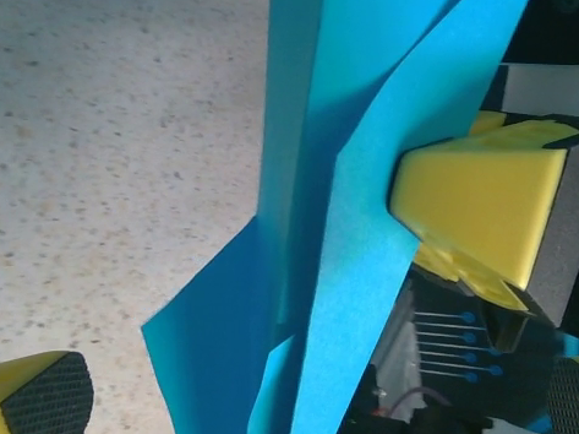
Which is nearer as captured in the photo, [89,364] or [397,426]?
[89,364]

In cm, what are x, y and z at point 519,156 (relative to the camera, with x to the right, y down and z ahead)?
(5.3, -1.4, 10.6)

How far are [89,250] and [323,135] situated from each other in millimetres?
177

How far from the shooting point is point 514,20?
12.3 centimetres

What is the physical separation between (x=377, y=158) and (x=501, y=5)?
2.16 inches

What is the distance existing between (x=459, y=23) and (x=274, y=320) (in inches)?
3.27

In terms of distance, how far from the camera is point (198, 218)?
312mm

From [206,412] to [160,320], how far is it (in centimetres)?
2.7

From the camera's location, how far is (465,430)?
1.427 ft

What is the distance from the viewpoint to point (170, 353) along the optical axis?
12.7cm

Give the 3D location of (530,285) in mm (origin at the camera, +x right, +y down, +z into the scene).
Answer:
(59, 17, 113)

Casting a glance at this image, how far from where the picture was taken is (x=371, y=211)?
0.11 metres

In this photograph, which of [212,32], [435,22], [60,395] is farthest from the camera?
[212,32]

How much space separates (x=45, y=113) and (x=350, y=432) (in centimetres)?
41.6

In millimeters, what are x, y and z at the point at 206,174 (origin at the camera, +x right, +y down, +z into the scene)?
(-55, -28, 318)

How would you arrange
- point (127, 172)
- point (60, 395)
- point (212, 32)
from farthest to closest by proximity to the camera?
point (212, 32), point (127, 172), point (60, 395)

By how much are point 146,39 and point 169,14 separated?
28mm

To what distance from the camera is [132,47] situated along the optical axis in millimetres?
261

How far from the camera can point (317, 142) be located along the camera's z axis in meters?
0.10

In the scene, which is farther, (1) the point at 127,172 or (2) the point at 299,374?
(1) the point at 127,172

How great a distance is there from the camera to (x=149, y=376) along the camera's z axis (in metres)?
0.28

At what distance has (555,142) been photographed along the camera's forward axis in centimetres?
11.2

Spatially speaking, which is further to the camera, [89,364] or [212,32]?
[212,32]
